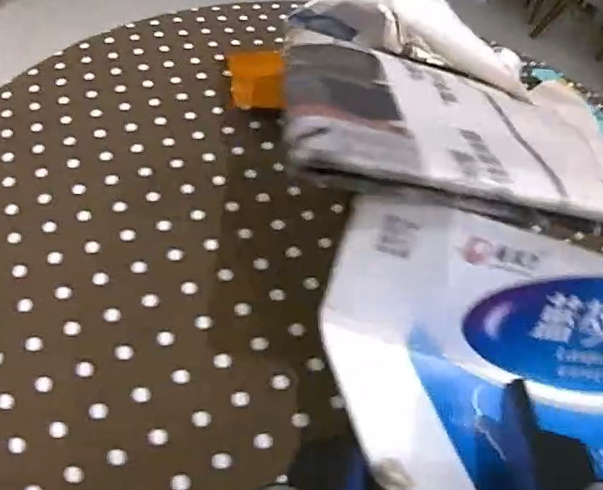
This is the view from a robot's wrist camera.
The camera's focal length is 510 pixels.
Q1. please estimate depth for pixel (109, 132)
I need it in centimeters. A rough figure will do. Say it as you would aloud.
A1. eighteen centimetres

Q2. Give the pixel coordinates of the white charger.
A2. no white charger in view

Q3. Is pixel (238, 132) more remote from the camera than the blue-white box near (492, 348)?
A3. yes

